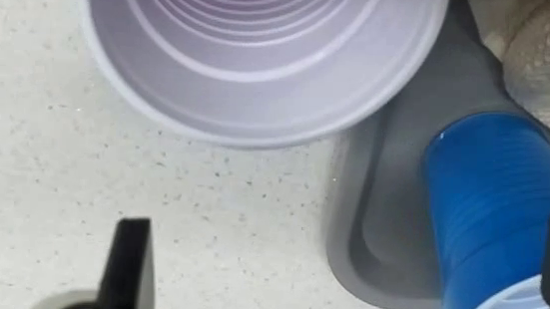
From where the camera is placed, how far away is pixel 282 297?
1.394 feet

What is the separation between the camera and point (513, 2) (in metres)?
0.31

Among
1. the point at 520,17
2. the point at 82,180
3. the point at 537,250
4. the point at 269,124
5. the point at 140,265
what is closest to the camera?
the point at 140,265

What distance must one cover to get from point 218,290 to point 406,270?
0.351 feet

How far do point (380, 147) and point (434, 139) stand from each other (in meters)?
0.03

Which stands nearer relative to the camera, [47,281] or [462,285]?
[462,285]

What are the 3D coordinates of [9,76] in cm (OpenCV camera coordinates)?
(-12.2, -3.6, 32.7)

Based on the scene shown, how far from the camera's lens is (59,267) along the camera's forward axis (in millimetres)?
400

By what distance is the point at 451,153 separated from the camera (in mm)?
345

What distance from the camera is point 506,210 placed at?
292 mm

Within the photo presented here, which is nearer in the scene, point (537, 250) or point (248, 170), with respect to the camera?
point (537, 250)

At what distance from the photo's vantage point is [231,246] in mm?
399

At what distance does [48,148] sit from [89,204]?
0.04 m

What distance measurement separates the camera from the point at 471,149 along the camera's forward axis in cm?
33.7

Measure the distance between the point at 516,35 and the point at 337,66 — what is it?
12.9cm

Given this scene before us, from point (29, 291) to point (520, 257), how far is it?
272 mm

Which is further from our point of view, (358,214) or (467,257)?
(358,214)

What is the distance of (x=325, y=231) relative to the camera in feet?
1.30

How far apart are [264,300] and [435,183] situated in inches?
5.31

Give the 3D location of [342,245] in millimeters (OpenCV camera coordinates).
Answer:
(36, 50, 400)

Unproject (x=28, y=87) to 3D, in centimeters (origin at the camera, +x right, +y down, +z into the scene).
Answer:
(-11.4, -3.1, 33.1)

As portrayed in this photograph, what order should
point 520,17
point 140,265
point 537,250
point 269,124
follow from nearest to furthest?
1. point 140,265
2. point 269,124
3. point 537,250
4. point 520,17

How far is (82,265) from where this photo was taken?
15.75 inches
